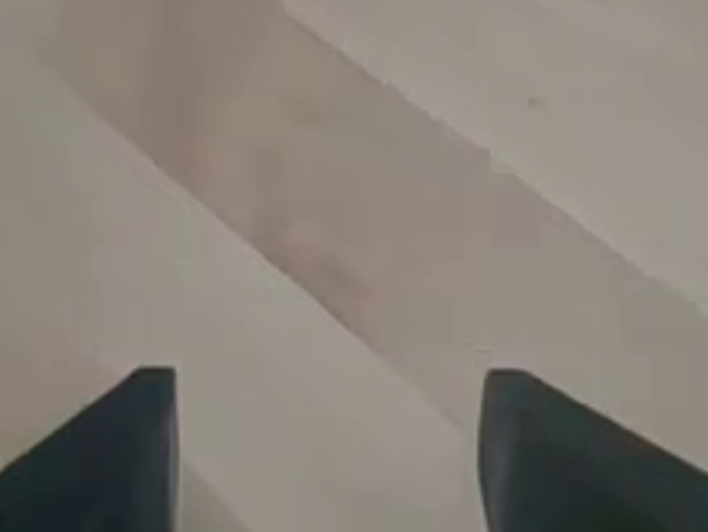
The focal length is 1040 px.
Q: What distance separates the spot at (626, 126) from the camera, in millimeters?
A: Roughly 226 millimeters.
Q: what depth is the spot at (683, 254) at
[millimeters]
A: Roughly 217 millimeters.
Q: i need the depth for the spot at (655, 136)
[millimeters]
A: Roughly 224 millimeters.
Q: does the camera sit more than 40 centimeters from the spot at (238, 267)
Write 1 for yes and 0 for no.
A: 0
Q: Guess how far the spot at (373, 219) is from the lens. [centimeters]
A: Roughly 23.2 centimeters.
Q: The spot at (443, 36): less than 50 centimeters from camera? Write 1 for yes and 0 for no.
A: 1
